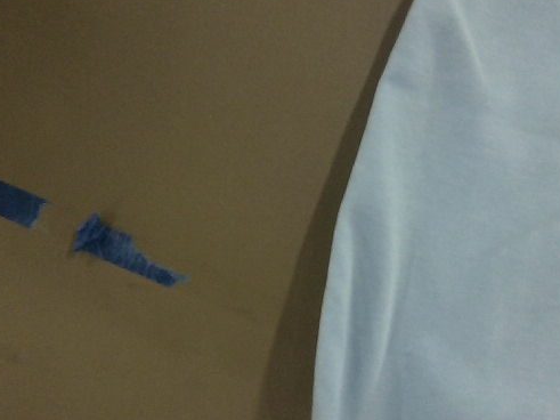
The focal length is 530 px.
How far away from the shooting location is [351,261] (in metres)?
0.168

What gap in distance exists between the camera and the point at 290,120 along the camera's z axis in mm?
166

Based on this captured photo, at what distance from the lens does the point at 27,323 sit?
0.547ft

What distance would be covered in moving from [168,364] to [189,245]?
0.038m

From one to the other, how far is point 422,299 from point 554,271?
44 mm

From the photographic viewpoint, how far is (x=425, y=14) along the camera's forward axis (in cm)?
16.7

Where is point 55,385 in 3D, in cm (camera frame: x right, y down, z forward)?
(-7.1, 5.5, 16.8)

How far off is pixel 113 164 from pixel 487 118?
4.67 inches

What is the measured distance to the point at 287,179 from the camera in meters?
0.166

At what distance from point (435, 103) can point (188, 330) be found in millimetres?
106

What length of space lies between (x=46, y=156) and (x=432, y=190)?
0.122 m

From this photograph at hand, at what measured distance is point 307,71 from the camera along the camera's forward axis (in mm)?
166

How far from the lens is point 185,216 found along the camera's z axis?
6.55 inches

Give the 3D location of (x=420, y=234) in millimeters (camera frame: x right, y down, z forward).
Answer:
(45, 8, 168)

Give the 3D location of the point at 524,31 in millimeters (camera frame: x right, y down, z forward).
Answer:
(77, -57, 167)

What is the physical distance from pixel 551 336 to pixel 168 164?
0.440 feet

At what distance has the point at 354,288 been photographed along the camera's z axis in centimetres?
16.8

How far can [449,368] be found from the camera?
0.555 ft
